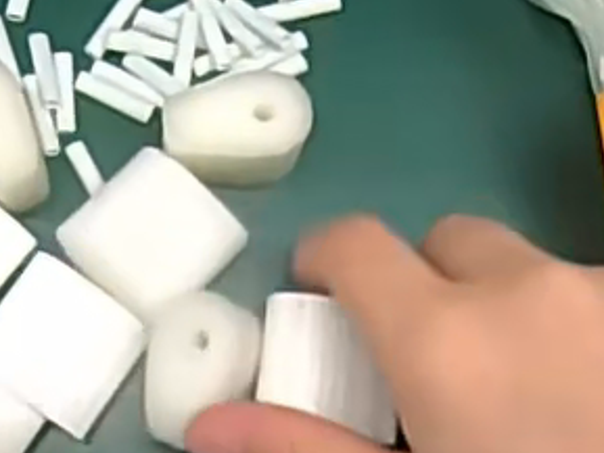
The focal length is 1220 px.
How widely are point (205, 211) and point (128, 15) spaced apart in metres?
0.07

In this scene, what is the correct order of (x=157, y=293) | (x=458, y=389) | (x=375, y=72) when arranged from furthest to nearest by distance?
(x=375, y=72)
(x=157, y=293)
(x=458, y=389)

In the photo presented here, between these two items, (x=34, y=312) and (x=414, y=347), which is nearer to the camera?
(x=414, y=347)

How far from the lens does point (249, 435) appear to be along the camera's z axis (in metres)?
0.27

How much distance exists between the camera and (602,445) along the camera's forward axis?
9.12 inches

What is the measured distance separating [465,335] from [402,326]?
0.01 m

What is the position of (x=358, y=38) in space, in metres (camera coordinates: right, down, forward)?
(0.015, -0.052, 0.337)

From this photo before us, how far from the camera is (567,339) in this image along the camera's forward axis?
242mm

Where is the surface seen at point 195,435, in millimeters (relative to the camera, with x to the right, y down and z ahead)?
(-24, 47, 277)

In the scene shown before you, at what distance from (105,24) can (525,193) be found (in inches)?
4.74

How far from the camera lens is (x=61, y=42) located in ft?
1.07

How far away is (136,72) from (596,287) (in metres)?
0.14

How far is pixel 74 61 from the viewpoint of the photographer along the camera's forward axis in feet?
1.07

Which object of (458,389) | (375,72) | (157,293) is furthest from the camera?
(375,72)

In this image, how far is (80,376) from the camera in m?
0.30

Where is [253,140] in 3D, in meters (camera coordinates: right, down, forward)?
(-0.012, -0.021, 0.301)

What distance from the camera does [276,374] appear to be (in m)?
0.30

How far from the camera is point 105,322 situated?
302 mm

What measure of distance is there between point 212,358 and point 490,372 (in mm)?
71

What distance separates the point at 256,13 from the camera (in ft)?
1.09

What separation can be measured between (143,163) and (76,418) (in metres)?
0.07

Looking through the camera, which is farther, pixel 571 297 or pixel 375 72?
pixel 375 72
